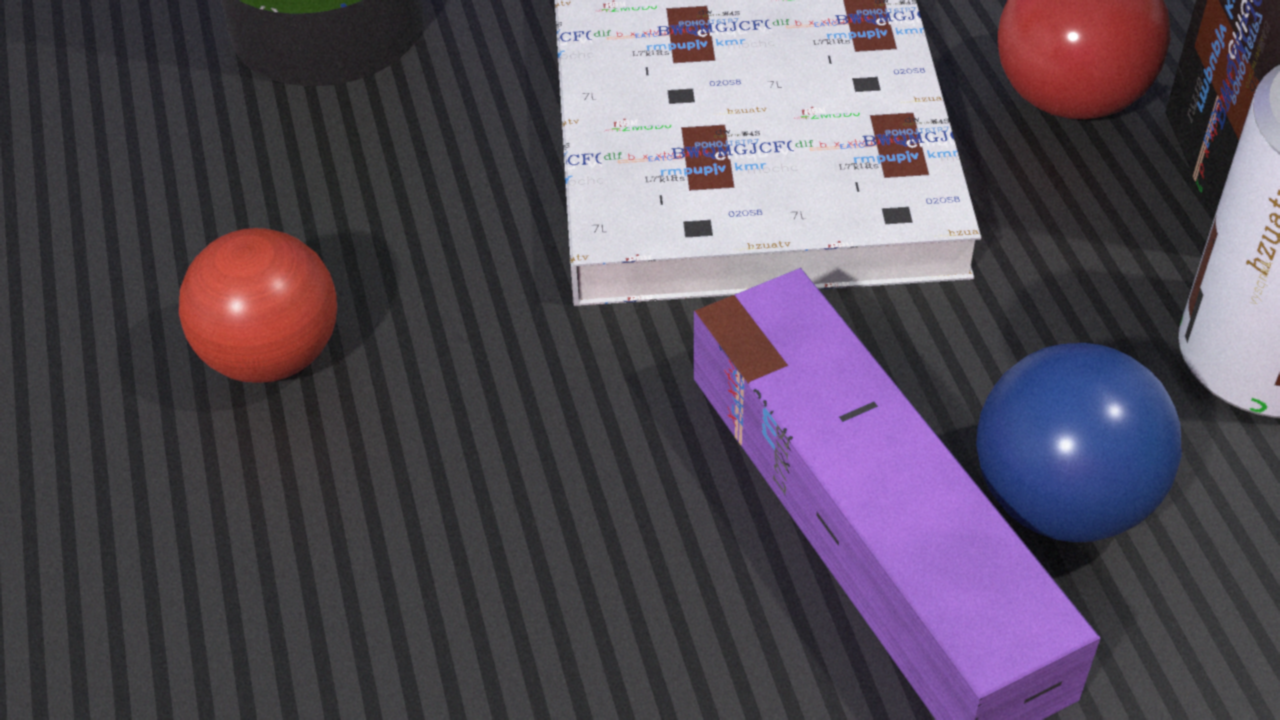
The scene depth at pixel column 987, row 594 is 53.7 centimetres.
The camera is separated from the box at column 890, row 508 by 55.9 centimetres.
The distance of pixel column 1241, row 546 from the box at column 890, row 508 is about 13.1 centimetres.
Pixel column 405, row 708 appears at a camera distance of 56.1 centimetres.
